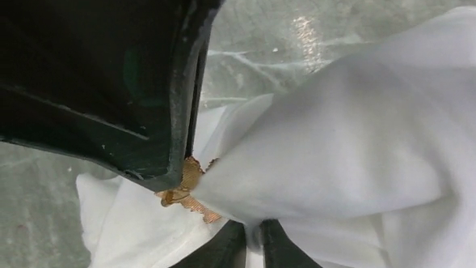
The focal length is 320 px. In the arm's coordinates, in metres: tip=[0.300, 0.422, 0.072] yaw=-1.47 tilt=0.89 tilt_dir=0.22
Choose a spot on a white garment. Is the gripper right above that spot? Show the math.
White garment: pixel (374, 162)
Where the gripper would land: (253, 218)
Offset right in the image ≈ 0.050 m
Offset up in the image ≈ 0.024 m
Image right, in the arm's axes = (cos(yaw), sin(yaw)) = (cos(-1.47), sin(-1.47)) = (0.101, -0.995)
Image up, in the arm's axes = (-sin(yaw), cos(yaw)) = (0.995, 0.101)
Move = offset right * image right + offset up * image up = 0.050 * (0.101, -0.995) + 0.024 * (0.995, 0.101) = (0.029, -0.047) m
Target = tip + move = (0.300, 0.422) + (0.029, -0.047) = (0.329, 0.375) m
Length of the move = sqrt(0.029^2 + (-0.047)^2) = 0.055 m
Lined up (within 0.02 m)? 0.055 >= 0.02, so no
